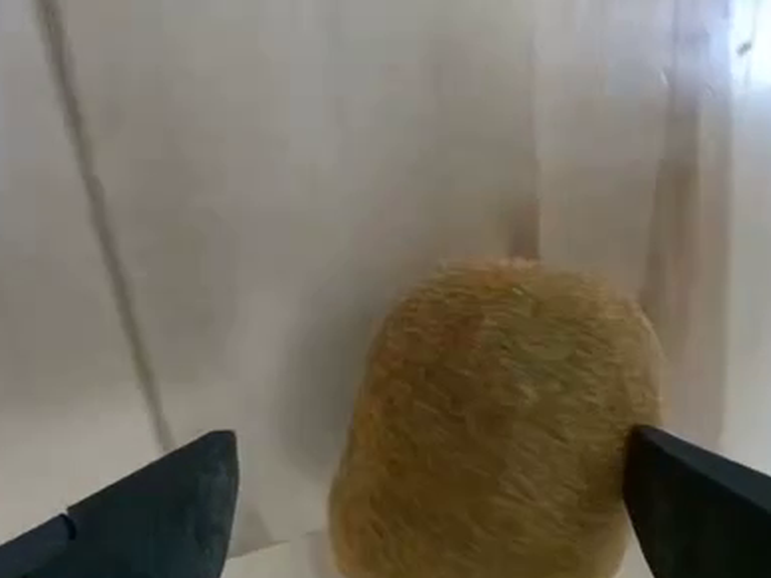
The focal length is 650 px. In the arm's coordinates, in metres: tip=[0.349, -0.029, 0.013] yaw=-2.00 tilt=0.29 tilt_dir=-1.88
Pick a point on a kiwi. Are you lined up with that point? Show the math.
Kiwi: pixel (491, 455)
Where the gripper would land: (445, 462)
Offset right in the image: about 0.004 m
Offset up in the image: about 0.005 m
Image right, in the arm's axes = (cos(yaw), sin(yaw)) = (cos(-2.00), sin(-2.00)) = (-0.416, -0.909)
Image up, in the arm's axes = (-sin(yaw), cos(yaw)) = (0.909, -0.416)
Move = offset right * image right + offset up * image up = 0.004 * (-0.416, -0.909) + 0.005 * (0.909, -0.416) = (0.003, -0.006) m
Goal = tip + move = (0.349, -0.029) + (0.003, -0.006) = (0.352, -0.035) m
Length of the move = sqrt(0.003^2 + (-0.006)^2) = 0.007 m
Lined up (within 0.02 m)? 0.007 < 0.02, so yes
